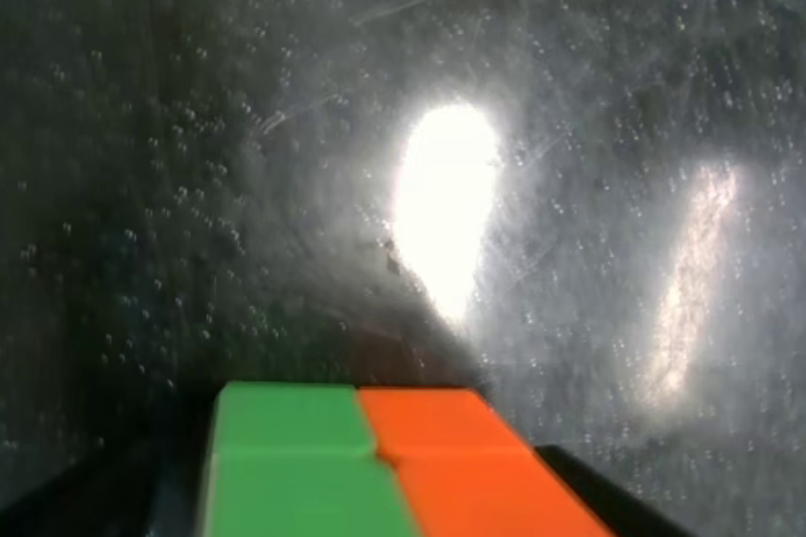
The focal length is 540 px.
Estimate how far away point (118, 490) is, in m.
0.076
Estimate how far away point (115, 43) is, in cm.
8.9
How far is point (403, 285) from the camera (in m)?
0.106
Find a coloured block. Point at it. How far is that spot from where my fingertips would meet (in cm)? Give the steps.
Where the fingertips would meet: pixel (346, 446), depth ≈ 9.9 cm
Coloured block: pixel (308, 514), depth ≈ 6.7 cm
Forward = object depth − fingertip depth = 6.7 − 9.9 = -3.2 cm
Right of the fingertips ≈ -0.5 cm
Down from the fingertips ≈ -0.1 cm
Straight-line distance = √(forward² + right² + down²) = √((-3.2)² + (-0.5)² + (-0.1)²) = 3.2 cm
